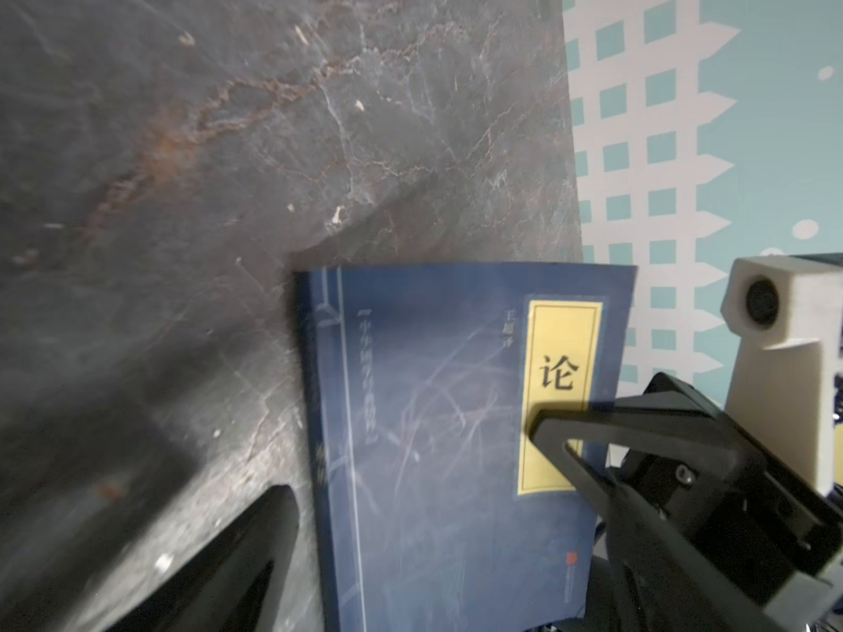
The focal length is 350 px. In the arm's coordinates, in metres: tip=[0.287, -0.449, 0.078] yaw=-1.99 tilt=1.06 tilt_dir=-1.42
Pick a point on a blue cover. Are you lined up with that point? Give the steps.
Blue cover: at (429, 437)
Going straight down, the gripper lands at: (299, 457)
Gap right in the image: about 0.039 m
Gap up in the image: about 0.002 m
Image right, in the arm's axes = (cos(yaw), sin(yaw)) = (cos(-1.99), sin(-1.99)) = (-0.407, -0.913)
Image up, in the arm's axes = (-sin(yaw), cos(yaw)) = (0.913, -0.407)
Move = gap right * image right + gap up * image up = 0.039 * (-0.407, -0.913) + 0.002 * (0.913, -0.407) = (-0.014, -0.036) m
Target = tip + move = (0.287, -0.449) + (-0.014, -0.036) = (0.273, -0.485) m
Length of the move = sqrt((-0.014)^2 + (-0.036)^2) = 0.039 m
Lined up (within 0.02 m)? 0.039 >= 0.02, so no
